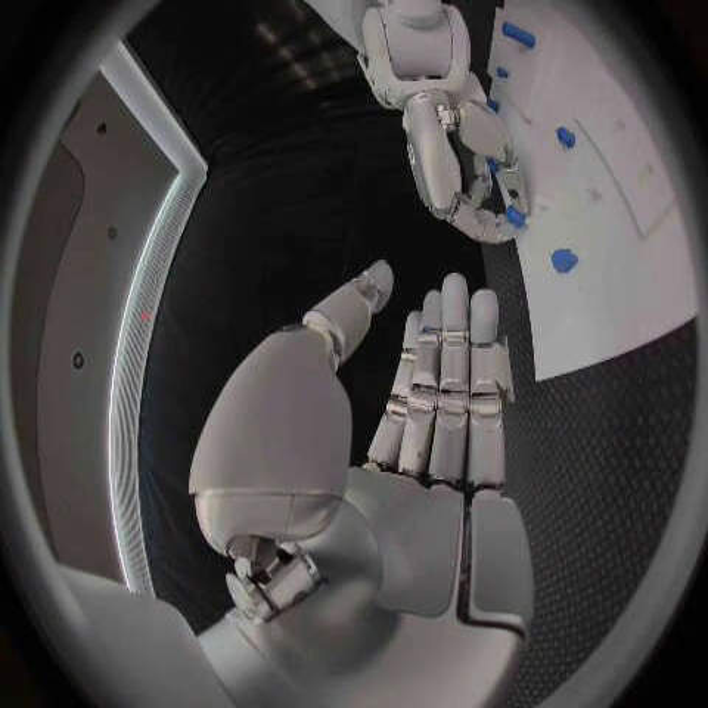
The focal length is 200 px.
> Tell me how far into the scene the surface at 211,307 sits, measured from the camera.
87.1 cm
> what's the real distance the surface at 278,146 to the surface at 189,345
119.3 cm
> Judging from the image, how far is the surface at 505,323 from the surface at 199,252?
150.8 cm
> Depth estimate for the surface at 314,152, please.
96.1 cm
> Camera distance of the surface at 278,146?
104.5 cm
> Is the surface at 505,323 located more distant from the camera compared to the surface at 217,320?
no
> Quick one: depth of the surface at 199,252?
98.7 cm
